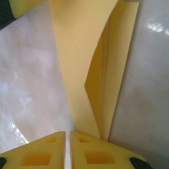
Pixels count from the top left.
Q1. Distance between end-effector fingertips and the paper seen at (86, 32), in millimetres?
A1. The Euclidean distance from the gripper fingertips to the paper seen at (86, 32) is 57 mm.

